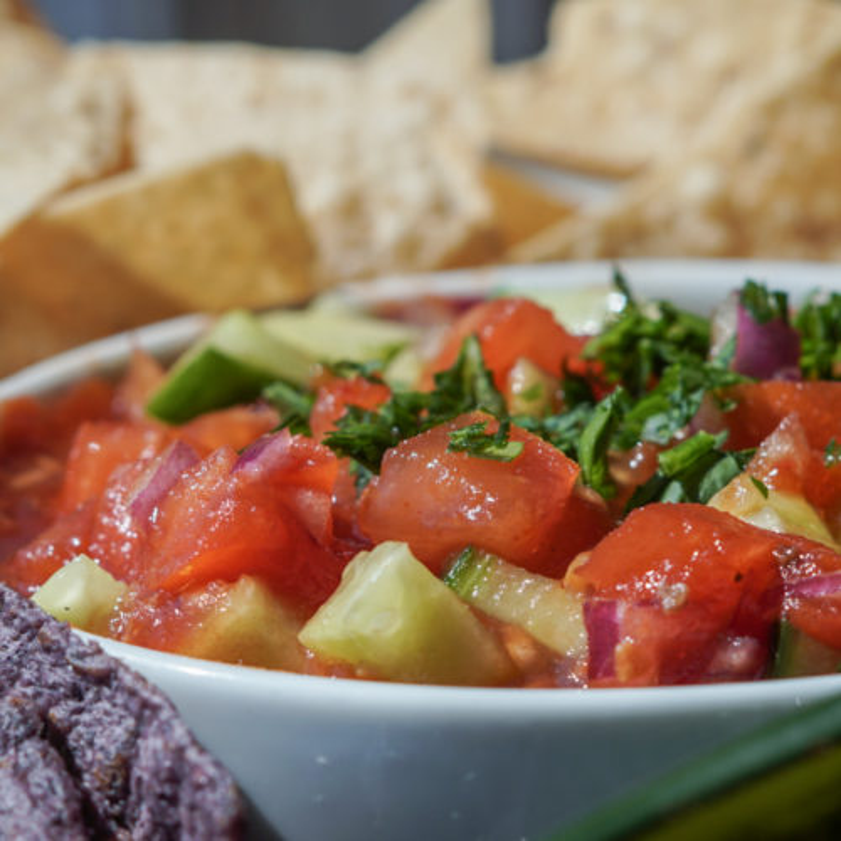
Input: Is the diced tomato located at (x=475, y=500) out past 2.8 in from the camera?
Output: Yes
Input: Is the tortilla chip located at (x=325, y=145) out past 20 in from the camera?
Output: No
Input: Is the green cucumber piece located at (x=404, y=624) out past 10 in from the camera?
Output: No
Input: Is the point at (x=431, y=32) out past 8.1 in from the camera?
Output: Yes
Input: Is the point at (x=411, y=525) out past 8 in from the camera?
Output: No
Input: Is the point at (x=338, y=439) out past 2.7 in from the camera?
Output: Yes
